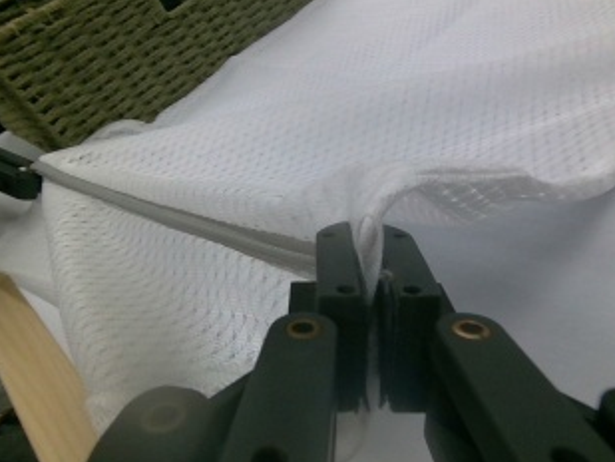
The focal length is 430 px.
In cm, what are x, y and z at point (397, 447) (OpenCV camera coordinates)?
(3.3, 7.9, 15.6)

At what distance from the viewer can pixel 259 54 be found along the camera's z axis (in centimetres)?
43.9

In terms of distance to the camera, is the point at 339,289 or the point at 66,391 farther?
the point at 66,391

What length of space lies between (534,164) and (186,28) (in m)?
0.345

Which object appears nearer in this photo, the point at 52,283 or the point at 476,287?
the point at 476,287

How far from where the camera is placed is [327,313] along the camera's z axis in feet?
0.259

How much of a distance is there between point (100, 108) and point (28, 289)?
16.7cm

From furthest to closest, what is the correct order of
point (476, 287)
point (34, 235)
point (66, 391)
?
1. point (34, 235)
2. point (66, 391)
3. point (476, 287)

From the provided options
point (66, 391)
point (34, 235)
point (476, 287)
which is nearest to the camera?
point (476, 287)

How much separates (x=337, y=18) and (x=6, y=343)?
1.308ft

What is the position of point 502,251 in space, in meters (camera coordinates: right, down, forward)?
(0.089, 0.010, 0.194)

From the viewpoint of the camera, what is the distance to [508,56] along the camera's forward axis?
0.931 ft

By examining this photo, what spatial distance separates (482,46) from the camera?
313mm

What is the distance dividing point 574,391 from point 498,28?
27.8 centimetres

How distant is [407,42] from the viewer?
355mm

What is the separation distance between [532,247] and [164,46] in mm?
364

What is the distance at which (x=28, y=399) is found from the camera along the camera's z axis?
0.843 feet

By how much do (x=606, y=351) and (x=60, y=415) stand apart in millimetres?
266

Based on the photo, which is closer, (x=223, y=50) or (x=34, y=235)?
(x=34, y=235)

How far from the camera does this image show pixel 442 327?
0.070m

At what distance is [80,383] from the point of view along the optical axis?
0.250m

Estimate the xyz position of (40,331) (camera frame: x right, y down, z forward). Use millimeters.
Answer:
(-178, 67, 292)

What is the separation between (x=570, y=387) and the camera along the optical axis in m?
0.146
